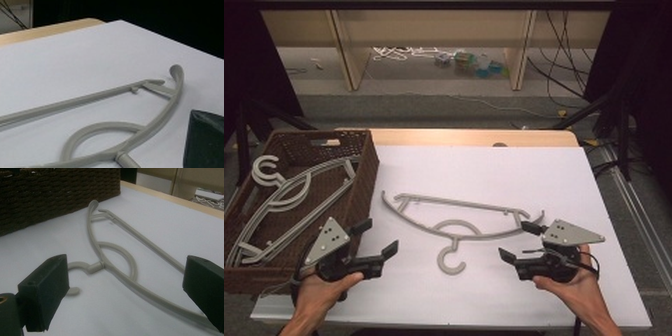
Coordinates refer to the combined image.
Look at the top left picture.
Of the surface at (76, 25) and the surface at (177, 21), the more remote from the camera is the surface at (177, 21).
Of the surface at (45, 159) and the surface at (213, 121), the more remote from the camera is the surface at (45, 159).
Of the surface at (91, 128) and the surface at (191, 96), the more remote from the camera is the surface at (191, 96).
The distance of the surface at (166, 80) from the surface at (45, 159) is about 11 in.
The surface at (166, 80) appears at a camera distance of 19 in.
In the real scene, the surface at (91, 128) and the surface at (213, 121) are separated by 9 in, point to point.
